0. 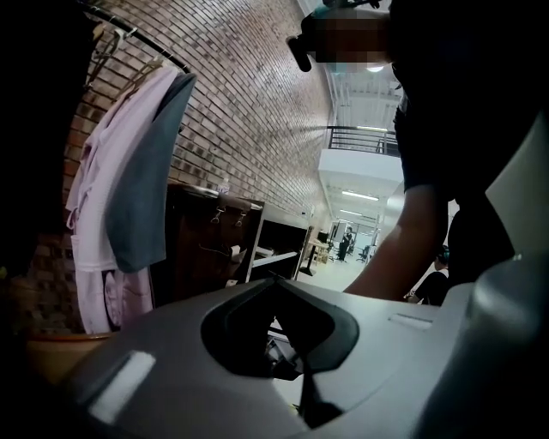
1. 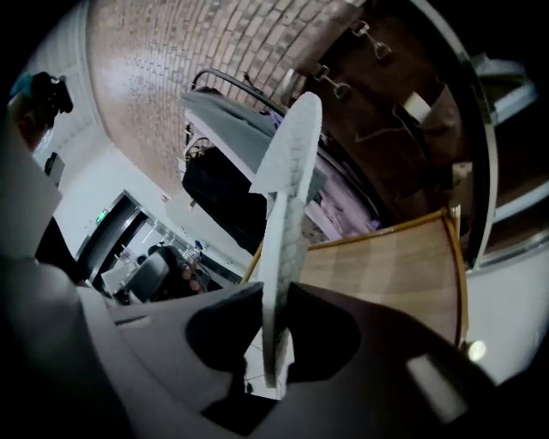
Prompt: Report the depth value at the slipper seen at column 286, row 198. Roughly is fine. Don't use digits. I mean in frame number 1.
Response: nine centimetres

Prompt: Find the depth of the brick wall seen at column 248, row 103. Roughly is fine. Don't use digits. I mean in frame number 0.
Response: eighty-five centimetres

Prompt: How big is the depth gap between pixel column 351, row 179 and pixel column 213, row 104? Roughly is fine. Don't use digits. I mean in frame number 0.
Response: two hundred twenty-nine centimetres

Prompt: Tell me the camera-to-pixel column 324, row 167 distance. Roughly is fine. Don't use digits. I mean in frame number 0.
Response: two hundred ninety-one centimetres

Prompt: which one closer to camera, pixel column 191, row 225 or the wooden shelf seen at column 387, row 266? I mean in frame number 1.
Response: the wooden shelf seen at column 387, row 266

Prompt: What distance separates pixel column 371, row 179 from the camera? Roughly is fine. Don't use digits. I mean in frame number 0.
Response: two hundred fifty-four centimetres

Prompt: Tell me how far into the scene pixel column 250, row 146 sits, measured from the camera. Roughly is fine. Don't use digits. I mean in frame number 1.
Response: thirty centimetres

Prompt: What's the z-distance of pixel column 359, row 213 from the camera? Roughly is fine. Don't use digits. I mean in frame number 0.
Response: four hundred sixty-five centimetres

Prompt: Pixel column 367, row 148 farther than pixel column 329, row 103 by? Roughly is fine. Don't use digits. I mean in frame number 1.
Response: four centimetres

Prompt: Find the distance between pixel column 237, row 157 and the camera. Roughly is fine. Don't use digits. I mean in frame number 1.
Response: thirty-four centimetres

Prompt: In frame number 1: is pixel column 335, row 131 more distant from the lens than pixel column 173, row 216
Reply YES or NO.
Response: NO

